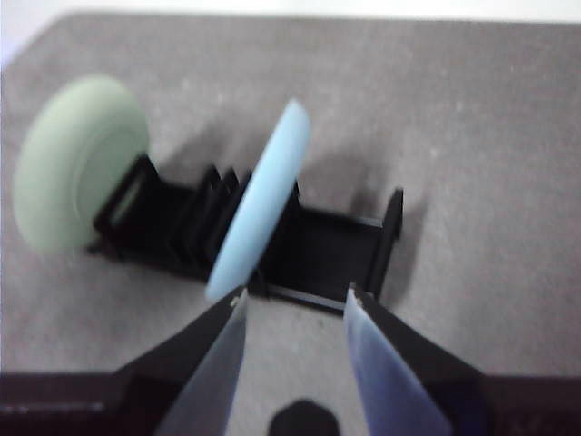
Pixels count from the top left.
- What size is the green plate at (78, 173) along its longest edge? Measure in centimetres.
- Taking its longest dimension, the green plate at (78, 173) measures about 18.2 cm.
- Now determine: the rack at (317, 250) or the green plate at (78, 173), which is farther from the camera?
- Measured from the camera, the farther of the rack at (317, 250) and the green plate at (78, 173) is the rack.
